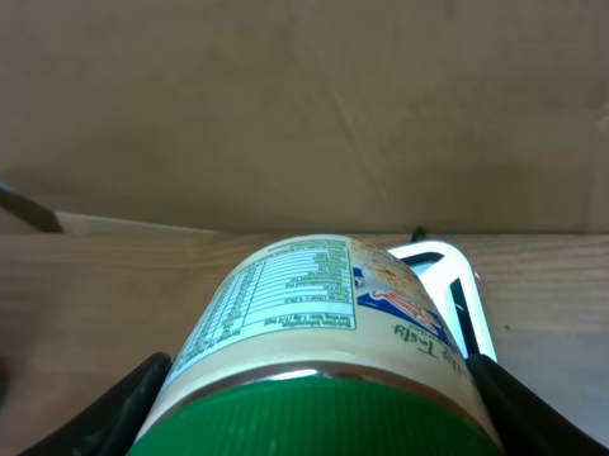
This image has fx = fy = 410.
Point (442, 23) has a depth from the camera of 19 centimetres.
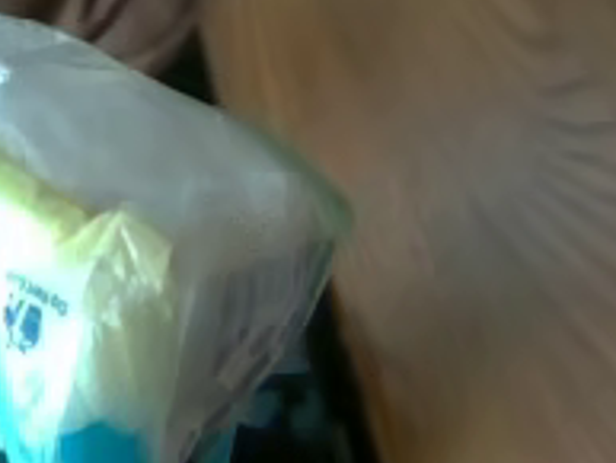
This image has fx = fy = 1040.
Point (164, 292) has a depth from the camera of 8 centimetres.
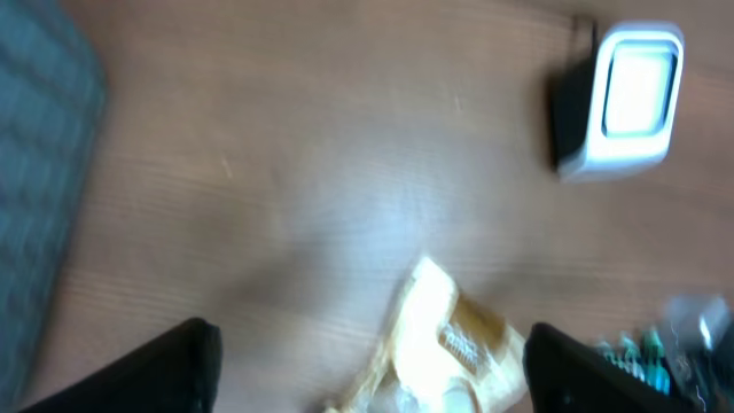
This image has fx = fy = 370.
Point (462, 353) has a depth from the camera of 35 centimetres.
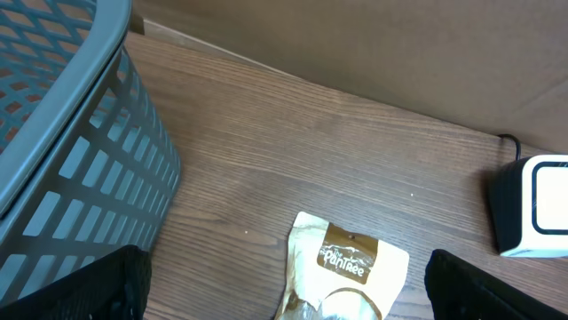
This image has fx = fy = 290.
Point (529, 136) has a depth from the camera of 43 centimetres.
